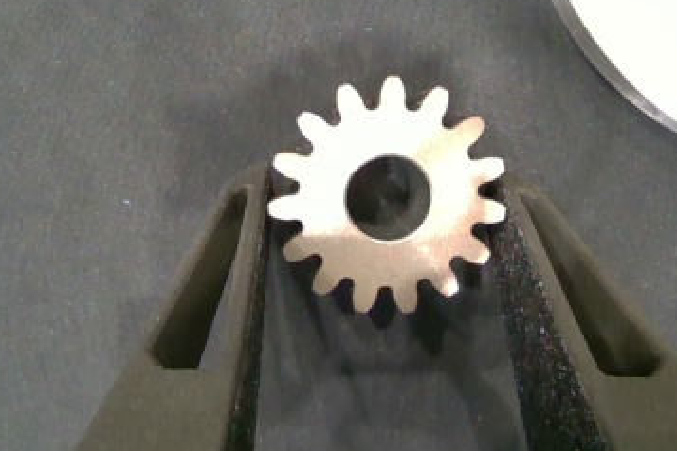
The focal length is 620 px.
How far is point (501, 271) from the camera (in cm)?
11.4
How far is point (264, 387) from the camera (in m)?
0.137
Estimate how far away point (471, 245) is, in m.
0.109
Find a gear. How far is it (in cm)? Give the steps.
Location: (387, 133)
Edges: (387, 78), (387, 287)
Apparent span = 287 − 78 = 209 px
Real span ≈ 3.7 cm
Distance = focal length × real span / apparent span = 620 × 3.7 / 209 = 11.0 cm
